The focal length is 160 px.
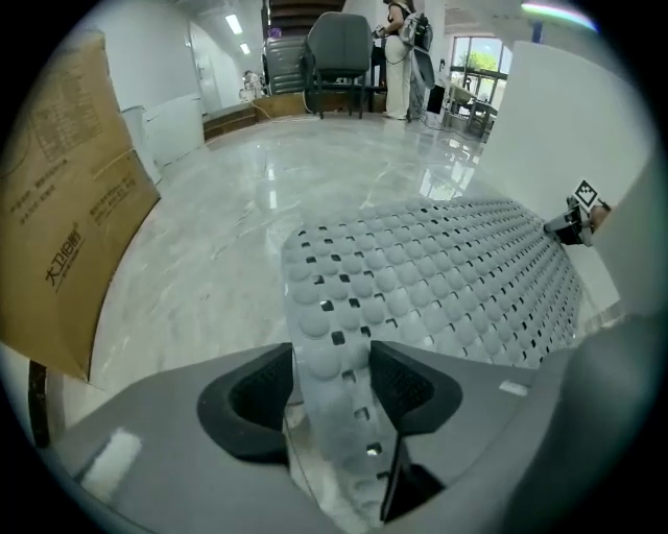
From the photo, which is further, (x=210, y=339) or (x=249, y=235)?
(x=249, y=235)

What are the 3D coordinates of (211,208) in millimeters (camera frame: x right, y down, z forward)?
(-245, -115, 255)

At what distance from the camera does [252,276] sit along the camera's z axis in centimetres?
16.7

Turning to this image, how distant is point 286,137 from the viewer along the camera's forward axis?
1.885 feet

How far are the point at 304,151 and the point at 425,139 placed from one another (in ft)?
2.300

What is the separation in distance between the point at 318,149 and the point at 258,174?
0.219 m

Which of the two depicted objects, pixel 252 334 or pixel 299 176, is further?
pixel 299 176

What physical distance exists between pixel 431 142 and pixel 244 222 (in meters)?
0.931

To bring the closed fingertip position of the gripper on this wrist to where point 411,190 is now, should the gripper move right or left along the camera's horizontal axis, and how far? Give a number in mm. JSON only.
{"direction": "right", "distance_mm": 145}

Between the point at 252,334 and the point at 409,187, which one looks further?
the point at 409,187

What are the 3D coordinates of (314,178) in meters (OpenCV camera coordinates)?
(-0.041, -0.180, 0.298)

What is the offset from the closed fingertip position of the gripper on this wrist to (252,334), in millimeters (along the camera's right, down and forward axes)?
(-86, 11, 22)

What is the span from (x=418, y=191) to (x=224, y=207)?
378mm

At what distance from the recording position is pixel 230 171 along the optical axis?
0.364 metres

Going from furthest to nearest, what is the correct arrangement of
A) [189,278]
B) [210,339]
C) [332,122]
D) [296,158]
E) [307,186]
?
[332,122], [296,158], [307,186], [189,278], [210,339]

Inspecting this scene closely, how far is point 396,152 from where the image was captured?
1.389ft

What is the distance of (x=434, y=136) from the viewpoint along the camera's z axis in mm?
763

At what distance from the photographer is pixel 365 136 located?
559mm

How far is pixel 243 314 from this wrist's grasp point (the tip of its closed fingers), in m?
0.105

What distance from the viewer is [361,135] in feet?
1.870

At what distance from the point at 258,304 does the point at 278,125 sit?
1.325m

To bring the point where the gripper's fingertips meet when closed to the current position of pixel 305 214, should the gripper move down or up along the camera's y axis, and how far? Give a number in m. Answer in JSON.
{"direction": "up", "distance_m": 0.132}

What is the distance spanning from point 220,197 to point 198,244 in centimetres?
13.9

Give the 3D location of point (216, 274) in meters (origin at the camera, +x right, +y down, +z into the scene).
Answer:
(-0.146, 0.011, 0.168)

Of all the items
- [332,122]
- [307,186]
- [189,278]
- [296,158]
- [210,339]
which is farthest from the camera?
[332,122]

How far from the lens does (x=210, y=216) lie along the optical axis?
0.239 meters

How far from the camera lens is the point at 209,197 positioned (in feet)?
0.925
